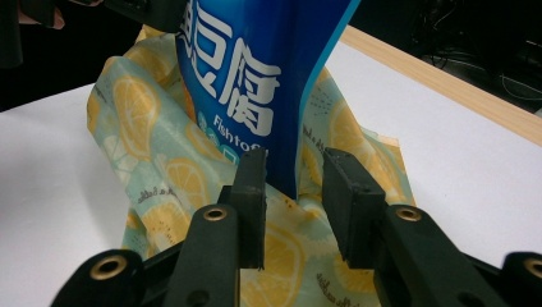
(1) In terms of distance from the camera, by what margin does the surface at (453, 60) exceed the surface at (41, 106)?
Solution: about 131 centimeters
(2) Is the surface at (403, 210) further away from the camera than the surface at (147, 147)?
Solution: nope
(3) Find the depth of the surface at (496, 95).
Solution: about 140 centimeters
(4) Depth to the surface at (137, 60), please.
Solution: about 19 centimeters
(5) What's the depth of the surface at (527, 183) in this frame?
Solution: about 26 centimeters
